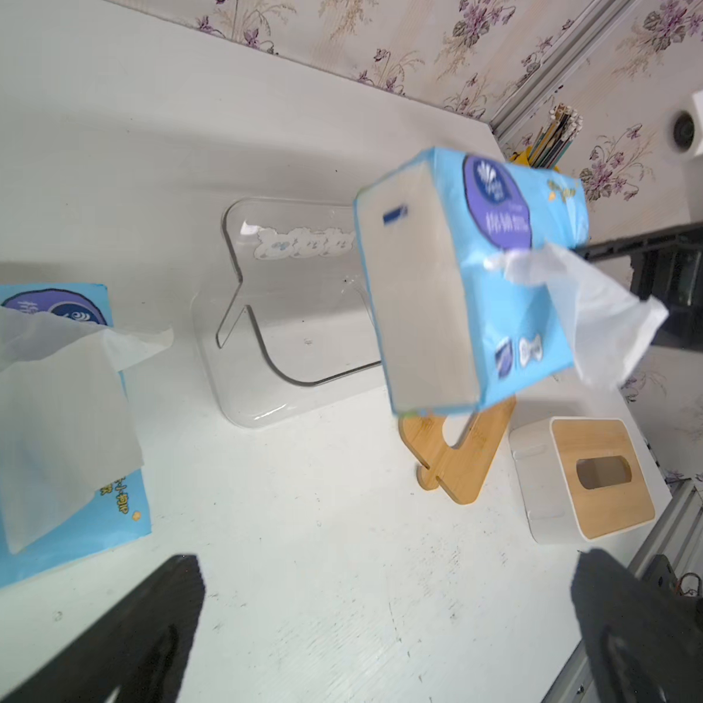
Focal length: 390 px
Going by the picture, should the blue pack near (470,330) be shifted left or right to make it more off-centre? -> Right
Moving sideways at a steady speed, the blue pack near (470,330) would exit the picture quickest by heading which way, left or right? -> Right
When listing objects in order starting from the image's right edge, does the tissue near (44,406) come after or before the gripper? -> After
